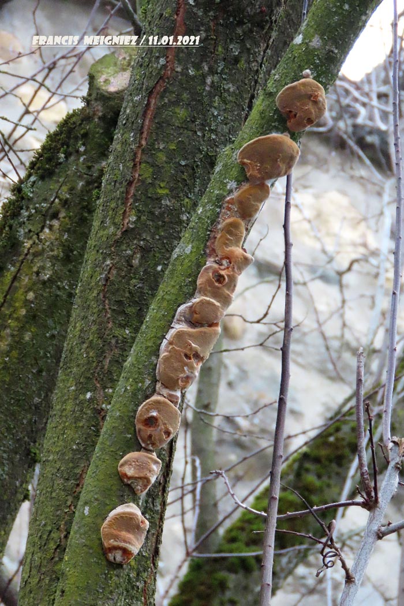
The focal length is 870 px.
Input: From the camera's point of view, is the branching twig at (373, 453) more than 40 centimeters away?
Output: Yes
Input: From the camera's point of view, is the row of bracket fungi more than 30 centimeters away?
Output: Yes
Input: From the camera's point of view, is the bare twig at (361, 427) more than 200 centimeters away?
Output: No
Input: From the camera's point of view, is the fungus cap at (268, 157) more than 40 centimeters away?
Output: Yes
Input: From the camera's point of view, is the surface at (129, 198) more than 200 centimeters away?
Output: No
